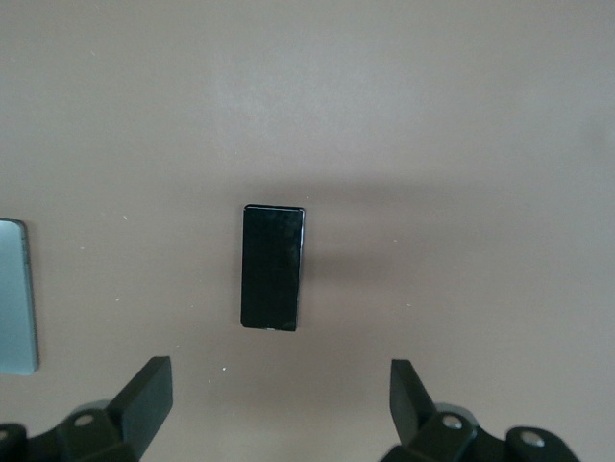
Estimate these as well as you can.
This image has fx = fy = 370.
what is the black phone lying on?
it's lying on a plain, light greyish-beige surface.
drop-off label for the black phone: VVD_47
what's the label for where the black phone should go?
the black phone should go to VVD_47.
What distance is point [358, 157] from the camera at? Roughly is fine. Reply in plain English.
Approximately 43cm.
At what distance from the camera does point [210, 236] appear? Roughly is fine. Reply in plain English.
46cm from the camera.
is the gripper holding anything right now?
no, nothing
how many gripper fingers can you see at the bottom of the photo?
two fingers
